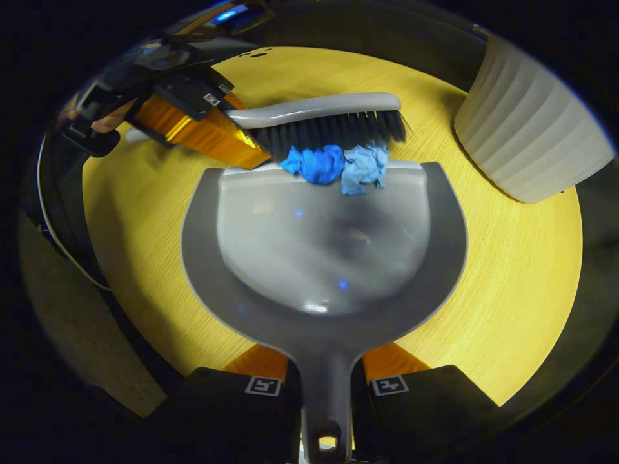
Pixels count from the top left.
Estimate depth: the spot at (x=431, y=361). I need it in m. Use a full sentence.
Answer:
Relative to the camera, the spot at (x=431, y=361) sits at a depth of 0.141 m.
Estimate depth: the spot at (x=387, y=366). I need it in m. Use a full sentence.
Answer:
Relative to the camera, the spot at (x=387, y=366) sits at a depth of 0.077 m.
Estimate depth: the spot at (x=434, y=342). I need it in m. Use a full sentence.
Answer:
Relative to the camera, the spot at (x=434, y=342) sits at a depth of 0.148 m.
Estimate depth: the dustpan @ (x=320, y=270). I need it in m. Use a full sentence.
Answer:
Relative to the camera, the dustpan @ (x=320, y=270) sits at a depth of 0.163 m.
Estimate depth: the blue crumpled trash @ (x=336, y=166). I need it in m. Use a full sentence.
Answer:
Relative to the camera, the blue crumpled trash @ (x=336, y=166) sits at a depth of 0.166 m.
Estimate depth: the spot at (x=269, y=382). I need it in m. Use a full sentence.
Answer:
Relative to the camera, the spot at (x=269, y=382) sits at a depth of 0.065 m.
